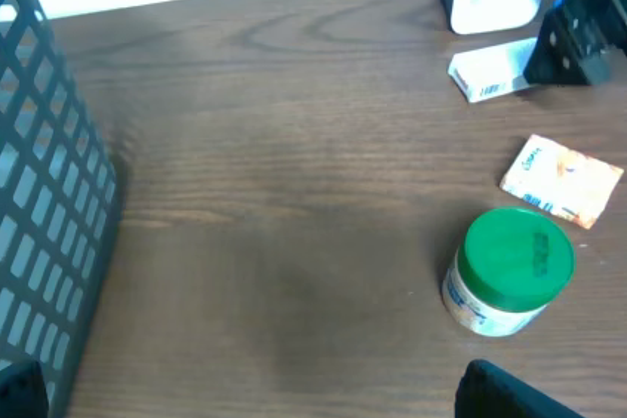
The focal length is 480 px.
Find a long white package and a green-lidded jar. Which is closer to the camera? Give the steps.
Long white package: pixel (486, 68), depth ≈ 47.0 cm
Green-lidded jar: pixel (509, 273), depth ≈ 30.3 cm
Depths: 30.3 < 47.0
Answer: green-lidded jar
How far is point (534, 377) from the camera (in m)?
0.345
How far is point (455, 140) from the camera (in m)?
0.455
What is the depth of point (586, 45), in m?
0.349
